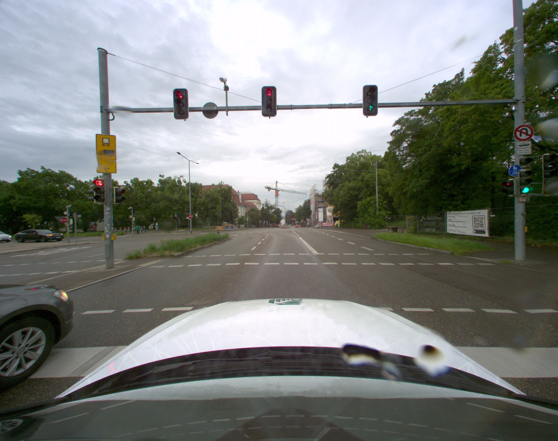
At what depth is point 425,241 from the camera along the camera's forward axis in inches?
469

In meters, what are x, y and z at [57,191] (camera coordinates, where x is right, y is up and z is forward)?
(-44.30, 5.34, 40.97)

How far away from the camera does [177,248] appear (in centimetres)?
1066

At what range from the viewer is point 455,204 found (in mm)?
15868

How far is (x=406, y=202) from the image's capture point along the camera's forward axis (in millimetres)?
19755

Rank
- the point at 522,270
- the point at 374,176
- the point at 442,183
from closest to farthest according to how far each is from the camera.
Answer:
the point at 522,270
the point at 442,183
the point at 374,176

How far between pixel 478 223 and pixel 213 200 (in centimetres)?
4834

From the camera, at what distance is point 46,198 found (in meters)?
43.4

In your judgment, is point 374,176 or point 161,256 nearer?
point 161,256

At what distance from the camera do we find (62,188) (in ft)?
137

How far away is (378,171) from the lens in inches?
1488

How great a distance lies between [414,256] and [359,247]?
3470 millimetres

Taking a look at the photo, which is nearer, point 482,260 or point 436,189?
point 482,260

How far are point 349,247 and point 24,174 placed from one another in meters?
63.2

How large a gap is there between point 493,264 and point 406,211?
15421 mm

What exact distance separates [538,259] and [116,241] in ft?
106

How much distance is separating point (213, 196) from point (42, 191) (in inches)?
1213

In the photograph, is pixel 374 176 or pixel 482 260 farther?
pixel 374 176

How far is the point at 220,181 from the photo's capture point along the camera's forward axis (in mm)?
57895

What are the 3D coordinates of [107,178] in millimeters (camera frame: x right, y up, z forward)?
(-49501, 11347, 59025)

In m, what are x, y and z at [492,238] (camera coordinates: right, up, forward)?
(13.18, -1.18, 13.14)

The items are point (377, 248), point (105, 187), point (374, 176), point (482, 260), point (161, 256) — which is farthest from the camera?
point (105, 187)

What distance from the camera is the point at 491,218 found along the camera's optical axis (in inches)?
592
